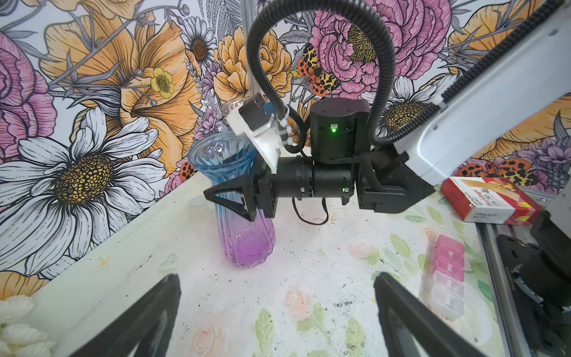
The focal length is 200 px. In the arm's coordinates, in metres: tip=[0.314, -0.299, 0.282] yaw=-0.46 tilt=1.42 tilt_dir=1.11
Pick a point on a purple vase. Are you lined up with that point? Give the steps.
Purple vase: at (223, 155)
Spot straight below the gripper: below the image
Gap right in the image ≈ -0.088 m
Gap up in the image ≈ 0.234 m
Image right, in the arm's axes = (cos(yaw), sin(yaw)) = (cos(-0.46), sin(-0.46)) = (0.896, -0.444)
Image up, in the arm's axes = (-sin(yaw), cos(yaw)) = (0.444, 0.896)
Move = gap right * image right + gap up * image up = -0.088 * (0.896, -0.444) + 0.234 * (0.444, 0.896) = (0.025, 0.249) m
Target = tip + move = (0.314, -0.299) + (0.025, 0.249) = (0.339, -0.050) m
Length of the move = sqrt(0.025^2 + 0.249^2) = 0.250 m
Lined up (within 0.02 m)? 0.250 >= 0.02, so no
